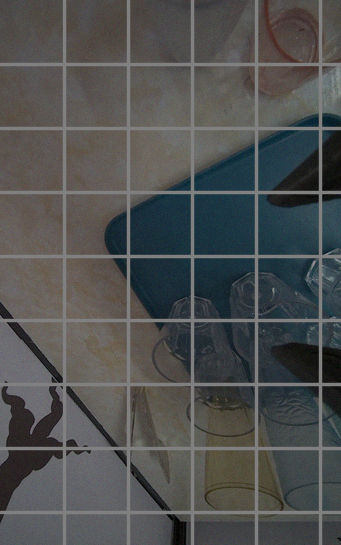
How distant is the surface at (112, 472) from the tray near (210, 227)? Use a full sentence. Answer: The real-world distance between the tray near (210, 227) and the surface at (112, 472) is approximately 61.4 centimetres.
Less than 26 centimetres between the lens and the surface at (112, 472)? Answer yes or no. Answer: no
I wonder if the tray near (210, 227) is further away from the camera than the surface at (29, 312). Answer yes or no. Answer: no
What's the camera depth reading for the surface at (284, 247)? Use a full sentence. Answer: The surface at (284, 247) appears at a camera distance of 25.9 centimetres.
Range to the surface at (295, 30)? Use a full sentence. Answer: The depth of the surface at (295, 30) is 18.9 centimetres.
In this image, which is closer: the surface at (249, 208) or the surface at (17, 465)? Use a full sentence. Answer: Comparing the surface at (249, 208) and the surface at (17, 465), the smaller distance from the camera belongs to the surface at (249, 208).
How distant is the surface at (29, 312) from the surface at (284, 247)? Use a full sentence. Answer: Measured in 3D, the distance from the surface at (284, 247) to the surface at (29, 312) is 37.2 centimetres.
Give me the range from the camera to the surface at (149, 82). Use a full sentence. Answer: The estimated depth of the surface at (149, 82) from the camera is 20.9 centimetres.
